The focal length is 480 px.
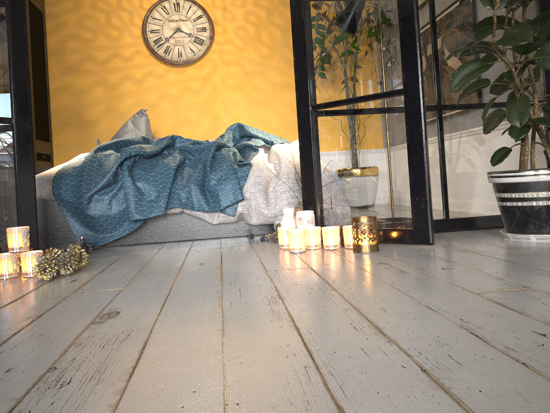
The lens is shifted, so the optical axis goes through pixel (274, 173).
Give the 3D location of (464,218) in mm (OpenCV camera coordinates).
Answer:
(969, 228, 2431)

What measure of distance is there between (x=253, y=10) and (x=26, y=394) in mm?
4751

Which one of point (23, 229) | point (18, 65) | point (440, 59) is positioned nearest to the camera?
point (23, 229)

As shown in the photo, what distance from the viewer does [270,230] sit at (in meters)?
2.83

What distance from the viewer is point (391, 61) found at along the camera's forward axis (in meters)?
2.06

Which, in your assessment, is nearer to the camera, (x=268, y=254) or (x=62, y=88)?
(x=268, y=254)

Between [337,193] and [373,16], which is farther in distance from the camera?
[337,193]

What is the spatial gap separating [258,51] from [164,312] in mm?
4165

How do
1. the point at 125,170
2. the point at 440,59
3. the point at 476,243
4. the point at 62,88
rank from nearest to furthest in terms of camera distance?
1. the point at 476,243
2. the point at 440,59
3. the point at 125,170
4. the point at 62,88

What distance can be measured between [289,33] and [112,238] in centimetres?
323

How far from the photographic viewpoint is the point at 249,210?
2677mm

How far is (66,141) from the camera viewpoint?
4.77 meters

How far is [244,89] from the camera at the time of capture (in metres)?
4.99

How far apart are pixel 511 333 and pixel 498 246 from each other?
1077 mm

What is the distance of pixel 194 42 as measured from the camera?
4.90 metres

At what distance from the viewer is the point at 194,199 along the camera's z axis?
266 centimetres

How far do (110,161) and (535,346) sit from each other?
2.44 m

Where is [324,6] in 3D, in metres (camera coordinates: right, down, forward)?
(0.23, -0.80, 2.26)

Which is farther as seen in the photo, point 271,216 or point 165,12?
point 165,12

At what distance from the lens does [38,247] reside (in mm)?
2191

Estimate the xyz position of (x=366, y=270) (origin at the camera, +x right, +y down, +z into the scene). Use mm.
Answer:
(302, 319, 1579)

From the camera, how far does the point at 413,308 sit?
1089 mm

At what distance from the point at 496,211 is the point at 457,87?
86cm
